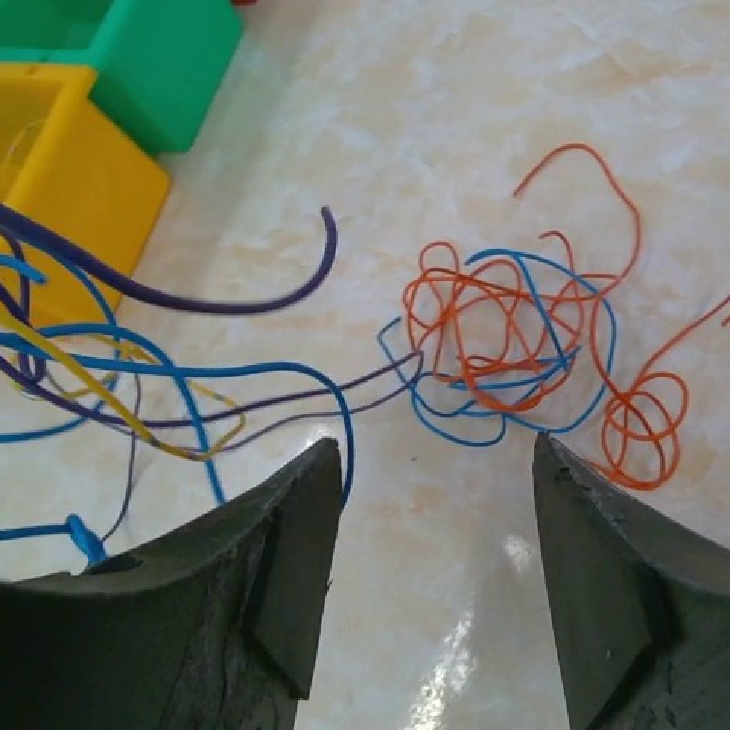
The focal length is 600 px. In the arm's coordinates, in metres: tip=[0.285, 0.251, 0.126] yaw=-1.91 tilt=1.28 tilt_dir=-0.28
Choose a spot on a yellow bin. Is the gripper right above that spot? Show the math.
Yellow bin: at (46, 152)
Going straight down, the gripper lands at: (499, 520)
Offset right in the image ≈ -0.192 m
Offset up in the image ≈ 0.159 m
Image right, in the arm's axes = (cos(yaw), sin(yaw)) = (cos(-1.91), sin(-1.91)) = (-0.333, -0.943)
Image up, in the arm's axes = (-sin(yaw), cos(yaw)) = (0.943, -0.333)
Move = offset right × image right + offset up × image up = -0.192 × (-0.333, -0.943) + 0.159 × (0.943, -0.333) = (0.214, 0.128) m
Goal = tip + move = (0.285, 0.251) + (0.214, 0.128) = (0.499, 0.379) m
Length of the move = √(0.214² + 0.128²) = 0.249 m
Lined up (within 0.02 m)? 0.249 ≥ 0.02, so no
